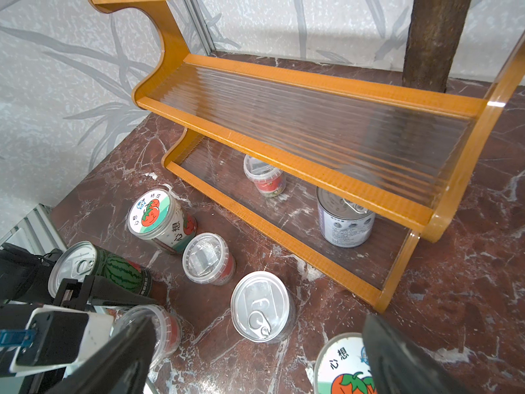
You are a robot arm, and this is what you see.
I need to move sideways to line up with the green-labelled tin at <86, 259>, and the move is 24 cm to the left.
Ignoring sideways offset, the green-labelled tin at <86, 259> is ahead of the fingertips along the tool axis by 18 cm.
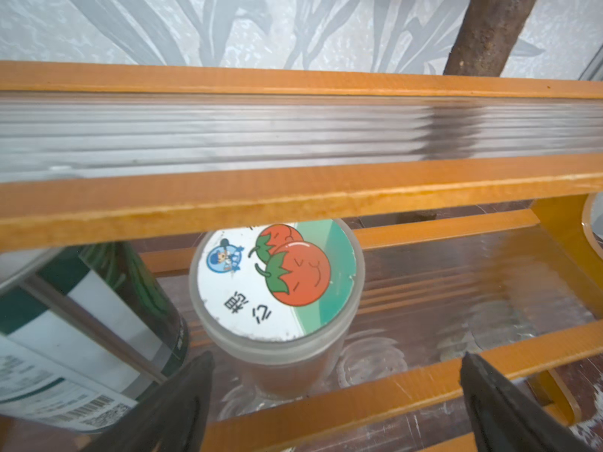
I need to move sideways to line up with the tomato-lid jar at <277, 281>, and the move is 3 cm to the left.
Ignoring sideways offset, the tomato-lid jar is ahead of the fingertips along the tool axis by 3 cm.
